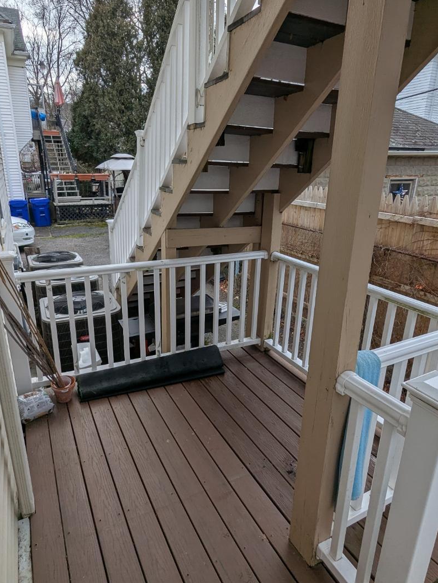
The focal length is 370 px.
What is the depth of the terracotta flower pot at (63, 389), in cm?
246.1
